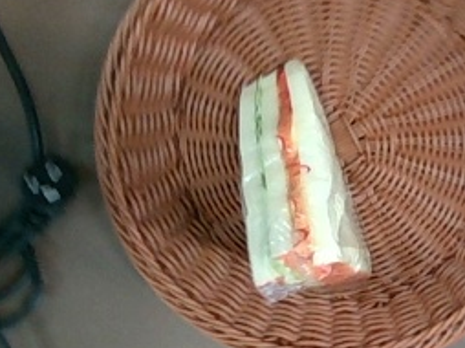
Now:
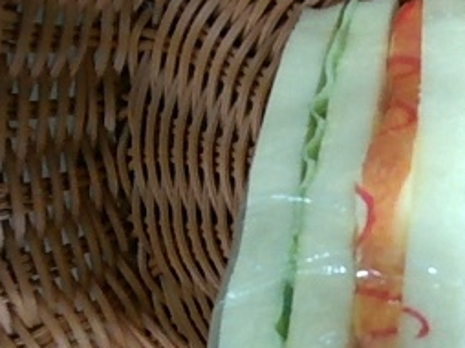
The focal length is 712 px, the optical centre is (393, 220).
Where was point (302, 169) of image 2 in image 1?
[257, 138]
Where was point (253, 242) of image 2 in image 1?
[247, 164]
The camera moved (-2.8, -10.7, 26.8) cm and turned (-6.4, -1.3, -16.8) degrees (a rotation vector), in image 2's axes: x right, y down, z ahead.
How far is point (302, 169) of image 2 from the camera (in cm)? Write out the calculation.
Same point in image 1: (257, 138)
Lens distortion: small
With the camera's turn undone = (257, 138) rotated by (6.4, 1.3, 16.8) degrees = (312, 23)
Disparity in y = 23 - 169 = -146 px
Pixels from centre = 23 - 220 = -197 px
Depth = (focal length * move down - pixels from centre * move ahead) / disparity = (712 * (-10.7) - (-197) * 26.8) / (-146) = (-7618.4 - (-5279.6)) / (-146) = -2338.8 / (-146) = 16.0 cm
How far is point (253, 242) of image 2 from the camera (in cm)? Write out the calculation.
Same point in image 1: (247, 164)
Lens distortion: small
With the camera's turn undone = (247, 164) rotated by (6.4, 1.3, 16.8) degrees = (295, 46)
Disparity in y = 46 - 242 = -196 px
Pixels from centre = 46 - 220 = -174 px
Depth = (focal length * move down - pixels from centre * move ahead) / disparity = (712 * (-10.7) - (-174) * 26.8) / (-196) = (-7618.4 - (-4663.2)) / (-196) = -2955.2 / (-196) = 15.1 cm
